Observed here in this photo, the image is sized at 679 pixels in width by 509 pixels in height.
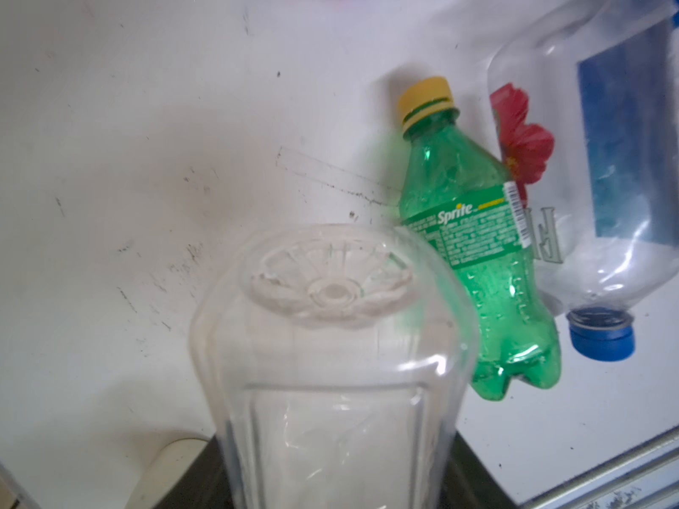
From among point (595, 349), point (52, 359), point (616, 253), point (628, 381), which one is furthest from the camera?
point (628, 381)

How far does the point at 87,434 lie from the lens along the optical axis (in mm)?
207

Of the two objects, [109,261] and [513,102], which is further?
[109,261]

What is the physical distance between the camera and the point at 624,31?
12.2 cm

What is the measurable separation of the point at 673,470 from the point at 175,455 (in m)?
0.395

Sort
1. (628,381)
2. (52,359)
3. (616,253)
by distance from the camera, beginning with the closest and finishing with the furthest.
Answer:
(616,253) → (52,359) → (628,381)

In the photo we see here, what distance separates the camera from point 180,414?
0.208 meters

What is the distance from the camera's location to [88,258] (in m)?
0.185

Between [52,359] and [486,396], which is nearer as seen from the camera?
[486,396]

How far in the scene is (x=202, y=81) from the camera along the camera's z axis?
0.554 ft

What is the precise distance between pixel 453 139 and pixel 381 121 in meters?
0.048

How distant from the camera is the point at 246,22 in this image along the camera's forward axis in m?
0.164

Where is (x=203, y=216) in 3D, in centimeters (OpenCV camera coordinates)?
(-8.8, -2.3, 18.4)

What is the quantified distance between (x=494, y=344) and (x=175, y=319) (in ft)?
0.647

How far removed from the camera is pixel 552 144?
0.137 metres

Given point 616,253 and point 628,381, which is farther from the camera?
point 628,381

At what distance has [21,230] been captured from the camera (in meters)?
0.180

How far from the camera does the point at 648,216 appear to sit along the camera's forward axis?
0.441 feet

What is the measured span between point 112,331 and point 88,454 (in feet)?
0.316

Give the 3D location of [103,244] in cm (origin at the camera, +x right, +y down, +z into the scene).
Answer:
(-15.3, -0.6, 18.4)

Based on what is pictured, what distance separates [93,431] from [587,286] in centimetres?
33.2

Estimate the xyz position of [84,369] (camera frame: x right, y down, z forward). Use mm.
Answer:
(-179, 76, 198)

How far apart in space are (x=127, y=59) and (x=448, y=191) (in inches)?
7.71

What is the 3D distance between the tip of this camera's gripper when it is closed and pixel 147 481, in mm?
174

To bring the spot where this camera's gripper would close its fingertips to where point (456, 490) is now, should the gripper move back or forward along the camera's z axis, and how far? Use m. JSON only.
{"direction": "back", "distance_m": 0.030}

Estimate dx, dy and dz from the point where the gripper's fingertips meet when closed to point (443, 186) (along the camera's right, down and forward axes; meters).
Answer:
(0.053, -0.083, 0.049)

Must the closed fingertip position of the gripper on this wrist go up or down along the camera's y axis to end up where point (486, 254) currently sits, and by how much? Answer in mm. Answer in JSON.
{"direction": "up", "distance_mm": 51}
